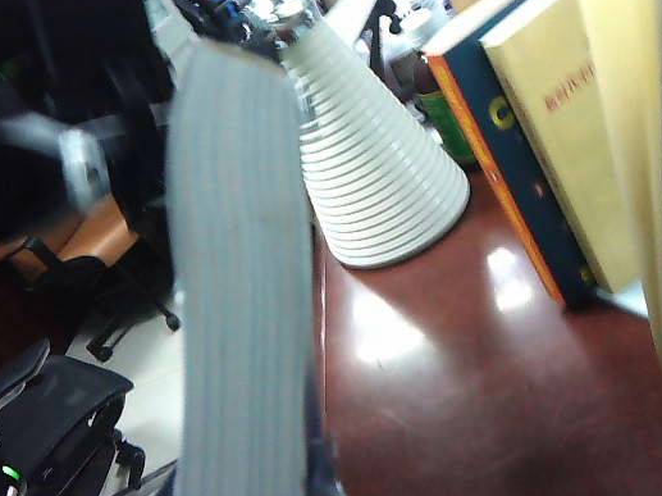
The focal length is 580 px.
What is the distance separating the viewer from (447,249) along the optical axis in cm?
58.4

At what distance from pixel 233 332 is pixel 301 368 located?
1.2 cm

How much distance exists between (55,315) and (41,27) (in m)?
2.685

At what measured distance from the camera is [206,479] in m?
0.080

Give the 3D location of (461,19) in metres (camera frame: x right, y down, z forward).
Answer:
(0.079, -0.139, 0.355)

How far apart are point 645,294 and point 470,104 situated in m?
0.143

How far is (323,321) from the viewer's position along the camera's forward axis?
0.599m

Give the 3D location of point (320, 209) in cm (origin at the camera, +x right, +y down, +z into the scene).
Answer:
(-1.1, -4.1, 61.4)

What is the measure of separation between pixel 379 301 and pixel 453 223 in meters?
0.114

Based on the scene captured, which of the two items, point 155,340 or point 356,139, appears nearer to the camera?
point 356,139

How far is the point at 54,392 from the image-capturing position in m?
1.352

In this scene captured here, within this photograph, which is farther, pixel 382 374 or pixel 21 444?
pixel 21 444

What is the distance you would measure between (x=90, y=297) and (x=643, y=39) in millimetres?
2914

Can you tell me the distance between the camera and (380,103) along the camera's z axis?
56.1cm

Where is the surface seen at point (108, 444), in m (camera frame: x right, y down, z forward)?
(-0.502, 0.441, 1.313)

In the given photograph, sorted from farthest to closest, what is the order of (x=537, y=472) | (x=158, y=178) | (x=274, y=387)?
(x=537, y=472)
(x=158, y=178)
(x=274, y=387)

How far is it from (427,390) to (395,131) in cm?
24.8

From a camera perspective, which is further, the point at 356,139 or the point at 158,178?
the point at 356,139

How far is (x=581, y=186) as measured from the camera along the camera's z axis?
386mm

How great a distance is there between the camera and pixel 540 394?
412 millimetres

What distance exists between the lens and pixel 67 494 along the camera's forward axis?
47.49 inches

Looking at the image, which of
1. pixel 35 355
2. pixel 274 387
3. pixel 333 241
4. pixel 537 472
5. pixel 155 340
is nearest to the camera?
pixel 274 387

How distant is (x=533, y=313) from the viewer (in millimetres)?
467
